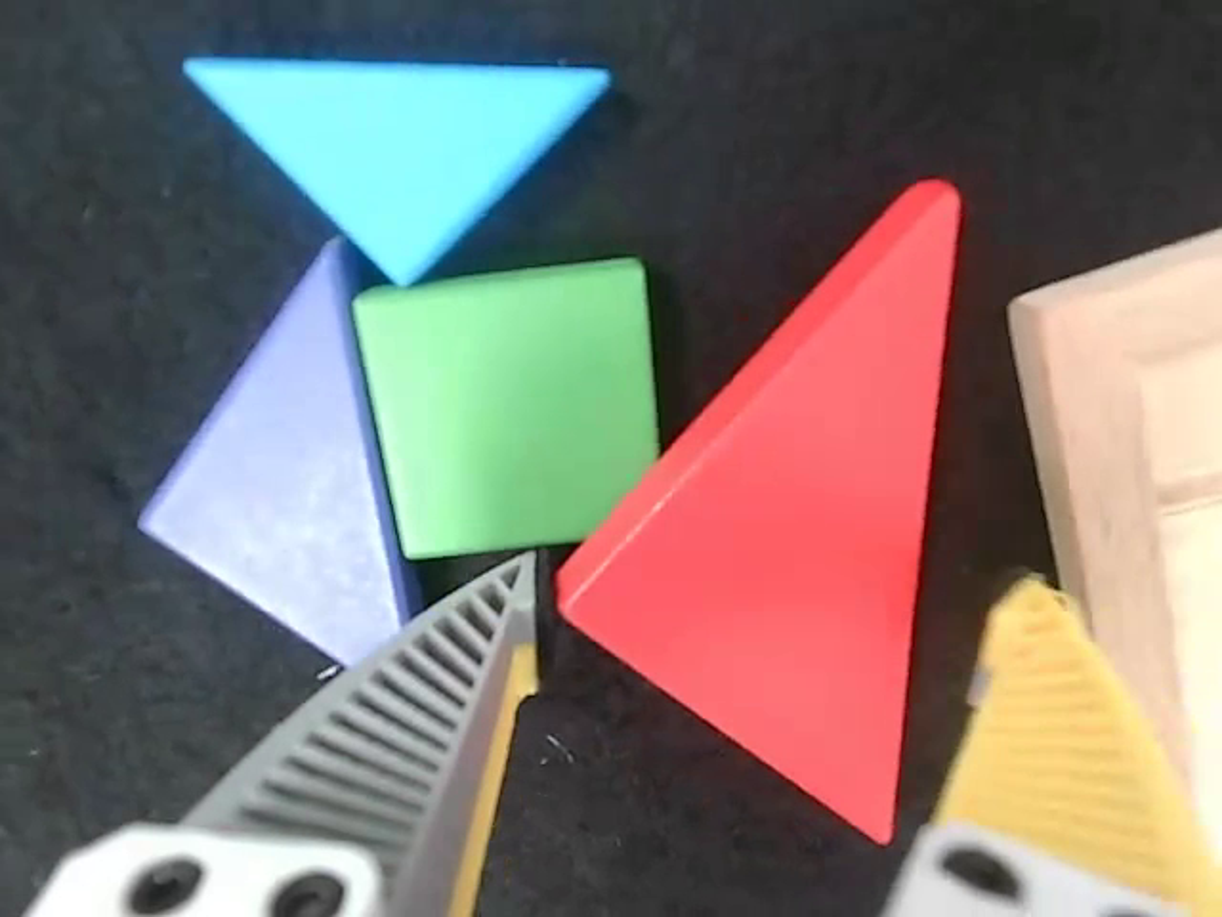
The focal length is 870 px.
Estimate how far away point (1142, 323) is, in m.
0.104
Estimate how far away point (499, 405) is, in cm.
10.3
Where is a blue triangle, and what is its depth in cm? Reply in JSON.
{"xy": [411, 144], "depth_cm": 9.5}
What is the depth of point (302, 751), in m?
0.087
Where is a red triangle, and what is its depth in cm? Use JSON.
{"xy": [793, 537], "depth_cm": 10.9}
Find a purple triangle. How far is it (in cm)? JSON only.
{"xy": [289, 480], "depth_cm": 10.7}
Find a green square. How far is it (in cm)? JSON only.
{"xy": [512, 402], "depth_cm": 10.3}
